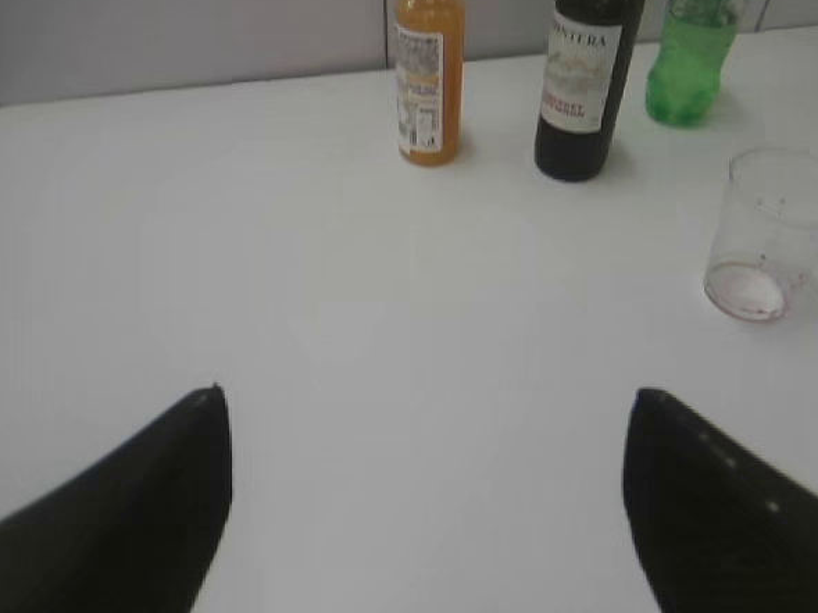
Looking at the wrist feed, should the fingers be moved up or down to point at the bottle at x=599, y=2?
up
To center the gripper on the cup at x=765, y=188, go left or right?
right
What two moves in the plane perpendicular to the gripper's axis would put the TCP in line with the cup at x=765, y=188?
21.8 cm right and 3.7 cm down
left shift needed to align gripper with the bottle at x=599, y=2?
no
